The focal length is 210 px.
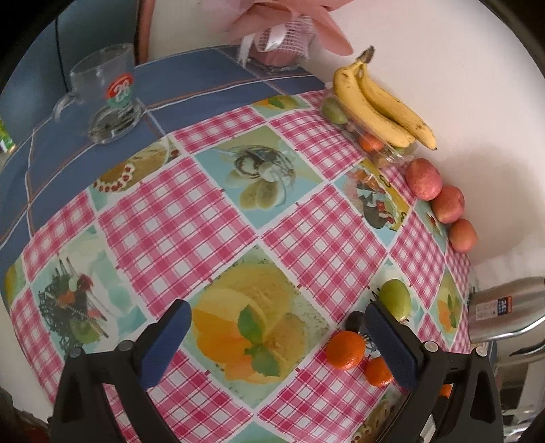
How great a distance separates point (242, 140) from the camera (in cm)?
23.9

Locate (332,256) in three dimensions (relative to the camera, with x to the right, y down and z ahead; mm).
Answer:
(62, 19, 224)

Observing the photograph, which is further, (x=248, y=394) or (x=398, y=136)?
(x=398, y=136)

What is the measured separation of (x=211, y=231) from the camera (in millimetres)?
191

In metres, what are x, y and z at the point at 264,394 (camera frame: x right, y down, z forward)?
(-0.011, 0.142, 0.153)

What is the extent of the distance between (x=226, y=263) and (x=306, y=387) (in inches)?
5.72

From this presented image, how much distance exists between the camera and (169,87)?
23.9cm

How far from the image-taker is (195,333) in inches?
6.15

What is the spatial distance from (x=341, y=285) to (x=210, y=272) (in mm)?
135

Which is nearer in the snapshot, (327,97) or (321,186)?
(321,186)

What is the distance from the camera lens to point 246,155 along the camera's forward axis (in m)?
0.233

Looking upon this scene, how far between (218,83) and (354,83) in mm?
225

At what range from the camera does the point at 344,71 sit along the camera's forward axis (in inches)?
9.52

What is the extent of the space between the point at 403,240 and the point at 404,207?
68 millimetres

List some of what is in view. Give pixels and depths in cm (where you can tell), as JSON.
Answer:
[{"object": "oranges", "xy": [345, 350], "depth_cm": 16.1}, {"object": "glass mug", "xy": [106, 92]}]

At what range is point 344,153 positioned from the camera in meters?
0.289

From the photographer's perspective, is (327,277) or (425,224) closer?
(327,277)

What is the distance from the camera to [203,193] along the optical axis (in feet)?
0.657
